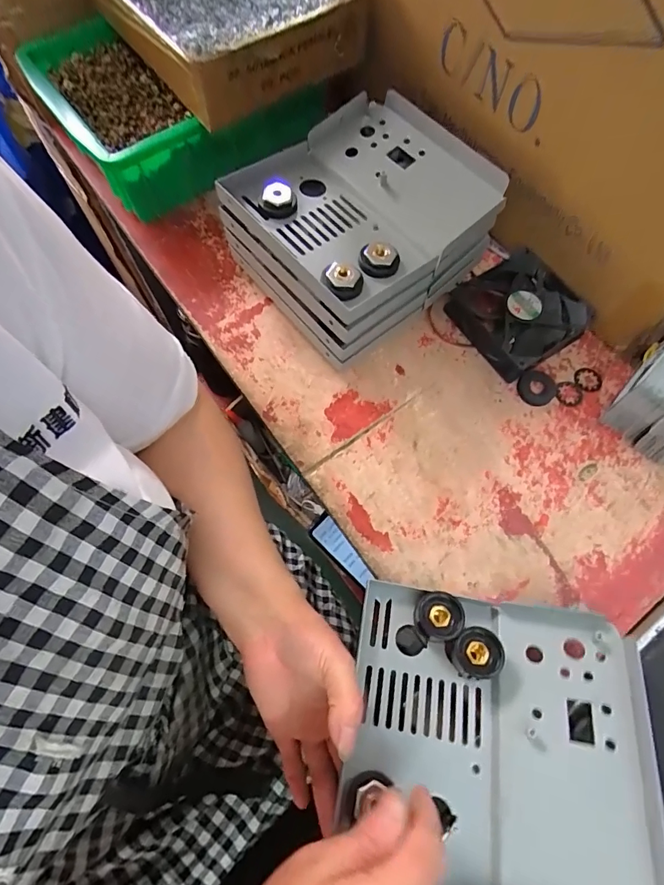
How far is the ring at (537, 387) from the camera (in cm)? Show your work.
Endpoints: (516, 388), (557, 388)
True size ~ 3.5 cm
Apparent size = 557 - 516 = 41 px
Focal length ~ 440 px
Distance = focal length * true size / apparent size = 440 * 3.5 / 41 = 37.6 cm
